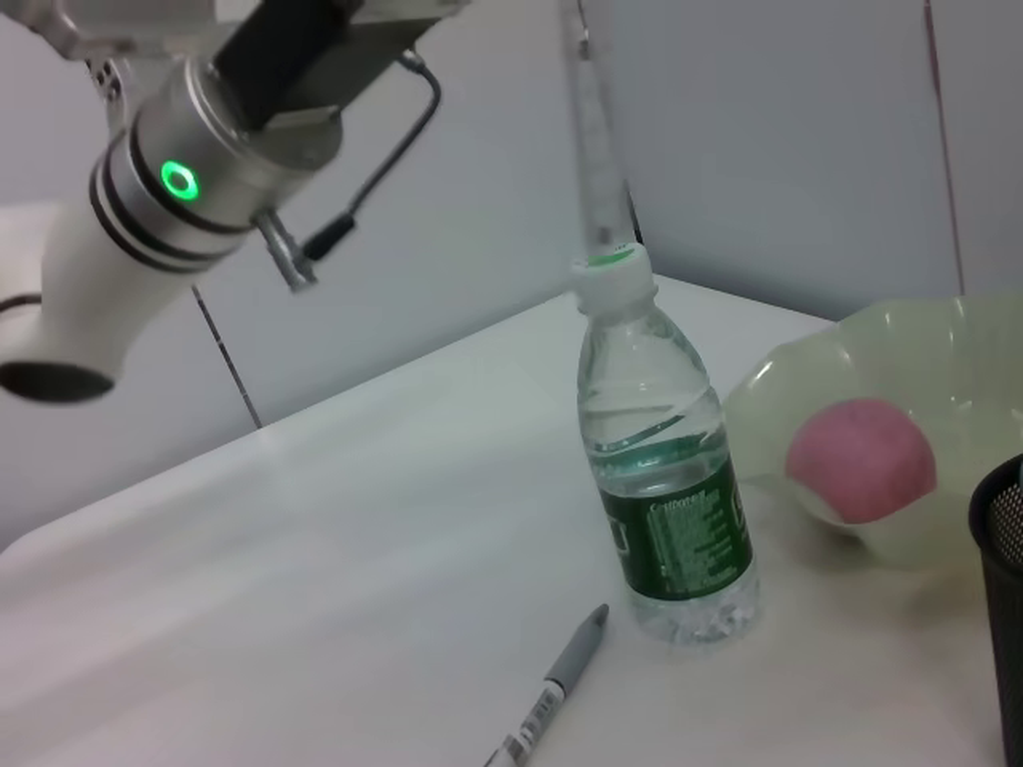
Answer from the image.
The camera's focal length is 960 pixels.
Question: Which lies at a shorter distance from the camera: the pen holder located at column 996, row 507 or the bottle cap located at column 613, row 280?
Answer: the pen holder

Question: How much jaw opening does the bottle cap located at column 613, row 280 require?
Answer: 2.2 centimeters

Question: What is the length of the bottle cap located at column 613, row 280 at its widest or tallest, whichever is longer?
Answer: 3.1 centimeters

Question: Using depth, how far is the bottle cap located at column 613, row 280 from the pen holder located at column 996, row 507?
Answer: 15.4 centimeters

